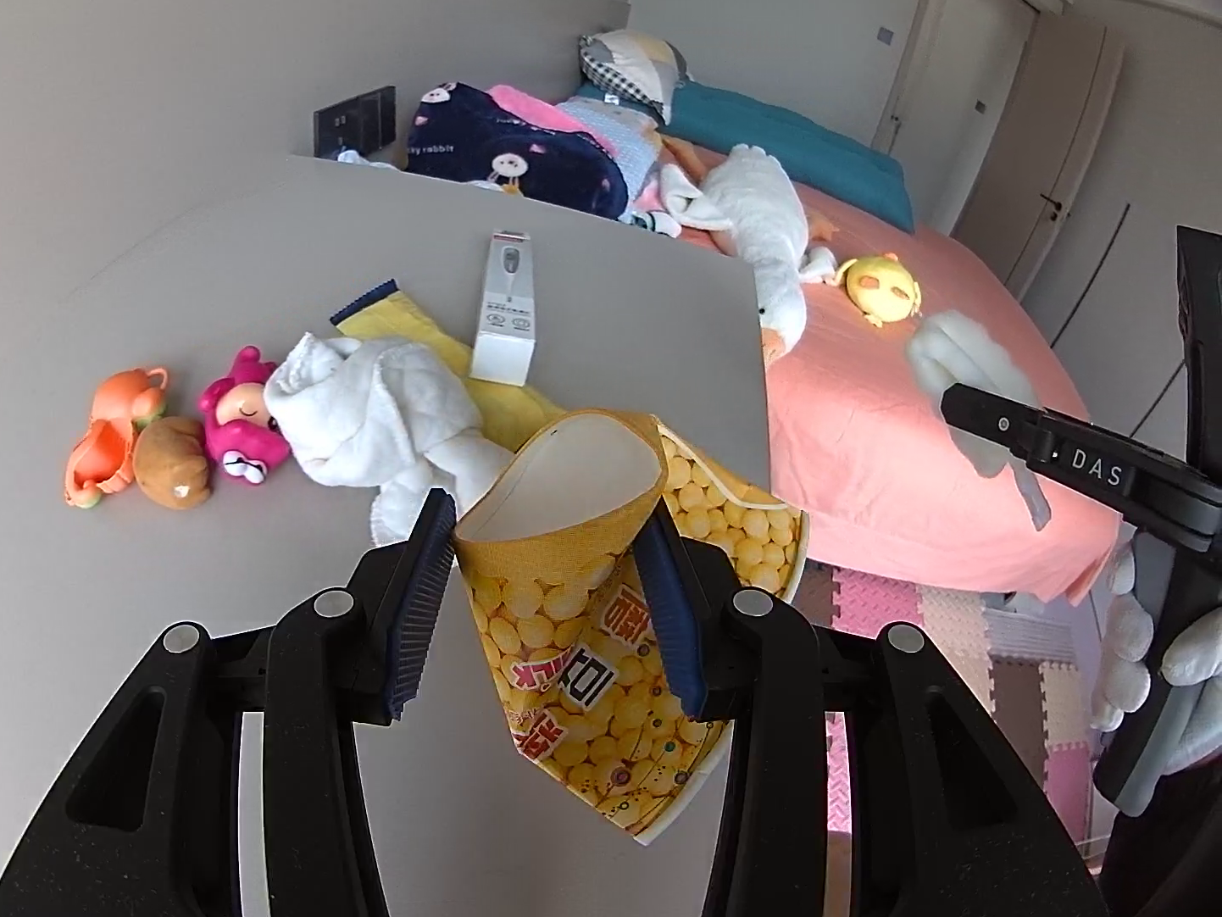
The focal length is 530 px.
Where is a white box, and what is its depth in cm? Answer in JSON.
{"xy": [506, 314], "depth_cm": 25.3}
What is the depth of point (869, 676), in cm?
6.1
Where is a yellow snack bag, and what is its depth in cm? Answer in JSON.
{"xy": [586, 610], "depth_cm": 10.2}
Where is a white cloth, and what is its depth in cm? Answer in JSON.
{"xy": [374, 415], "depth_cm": 18.3}
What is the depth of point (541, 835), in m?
0.127
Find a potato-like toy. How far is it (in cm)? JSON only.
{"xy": [171, 470], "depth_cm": 17.1}
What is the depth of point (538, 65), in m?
1.203
